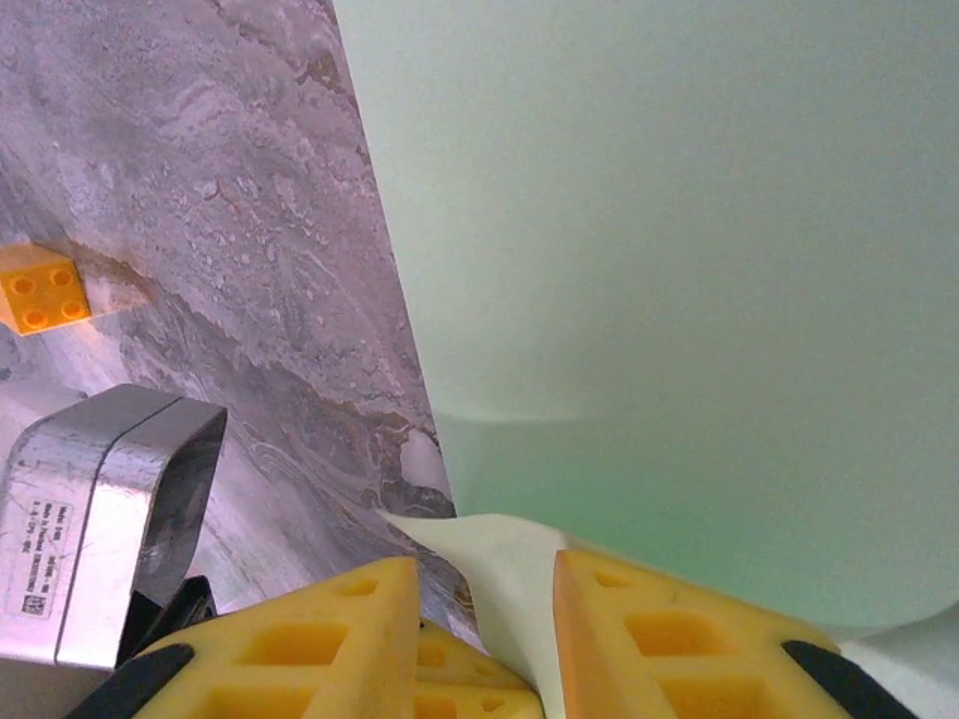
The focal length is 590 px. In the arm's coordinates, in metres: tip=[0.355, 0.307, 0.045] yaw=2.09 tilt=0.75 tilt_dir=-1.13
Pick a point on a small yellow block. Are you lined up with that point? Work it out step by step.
Small yellow block: pixel (41, 288)
Where the gripper would land, going straight down: (579, 507)
Offset right in the image ≈ -0.297 m
Offset up in the image ≈ -0.003 m
Image right, in the arm's axes = (cos(yaw), sin(yaw)) = (cos(2.09), sin(2.09)) = (-0.496, 0.868)
Image up, in the arm's axes = (-sin(yaw), cos(yaw)) = (-0.868, -0.496)
Move = offset right × image right + offset up × image up = -0.297 × (-0.496, 0.868) + (-0.003) × (-0.868, -0.496) = (0.150, -0.256) m
Goal = tip + move = (0.355, 0.307) + (0.150, -0.256) = (0.505, 0.051) m
Length of the move = √(0.150² + (-0.256)²) = 0.297 m
Lined up (within 0.02 m)? 0.297 ≥ 0.02, so no
